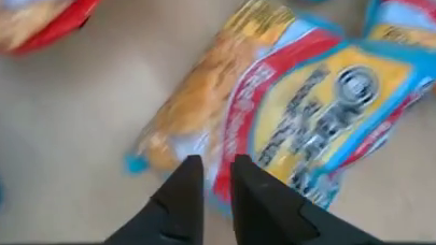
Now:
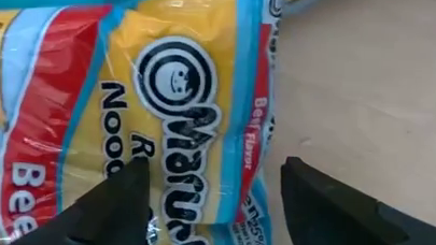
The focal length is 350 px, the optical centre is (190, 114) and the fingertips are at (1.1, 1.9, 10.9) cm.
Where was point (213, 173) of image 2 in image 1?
[336, 144]
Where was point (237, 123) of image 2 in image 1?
[366, 127]
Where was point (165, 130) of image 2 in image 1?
[331, 105]
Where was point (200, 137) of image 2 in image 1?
[343, 121]
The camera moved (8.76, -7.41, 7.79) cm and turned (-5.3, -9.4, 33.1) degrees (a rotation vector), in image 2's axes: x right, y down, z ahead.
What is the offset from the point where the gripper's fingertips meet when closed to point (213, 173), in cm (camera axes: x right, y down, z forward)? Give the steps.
In image 1: (336, 144)
Lens distortion: small
Without the rotation = (336, 144) rotated by (5.3, 9.4, -33.1) degrees = (390, 5)
Disparity in x = 390 - 213 = 177 px
Pixels from centre = 390 - 190 = 200 px
Depth = (focal length · move right - pixels from centre · move ahead) / disparity = (350 · 8.76 - 200 · 7.79) / 177 = (3066 - 1558) / 177 = 1508 / 177 = 8.5 cm
Right of the camera = (x - centre x) · depth / focal length = (213 - 190) · 8.5 / 350 = 0.6 cm
Down from the camera = (y - centre y) · depth / focal length = (173 - 114) · 8.5 / 350 = 1.4 cm
Offset = (right, down, depth) - fingertips = (0.6, 1.4, 8.5) - (1.1, 1.9, 10.9) = (-0.5, -0.5, -2.4) cm
Would closing now pinch that exact spot? maybe
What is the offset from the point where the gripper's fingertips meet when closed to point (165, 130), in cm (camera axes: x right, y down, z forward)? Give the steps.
In image 1: (331, 105)
Lens distortion: small
Without the rotation = (331, 105) rotated by (5.3, 9.4, -33.1) degrees = (362, -28)
Disparity in x = 362 - 165 = 197 px
Pixels from centre = 362 - 190 = 172 px
Depth = (focal length · move right - pixels from centre · move ahead) / disparity = (350 · 8.76 - 172 · 7.79) / 197 = (3066 - 1339.88) / 197 = 1726.12 / 197 = 8.8 cm
Right of the camera = (x - centre x) · depth / focal length = (165 - 190) · 8.8 / 350 = -0.6 cm
Down from the camera = (y - centre y) · depth / focal length = (130 - 114) · 8.8 / 350 = 0.4 cm
Offset = (right, down, depth) - fingertips = (-0.6, 0.4, 8.8) - (1.1, 1.9, 10.9) = (-1.7, -1.5, -2.1) cm
Would closing now pinch that exact spot? no
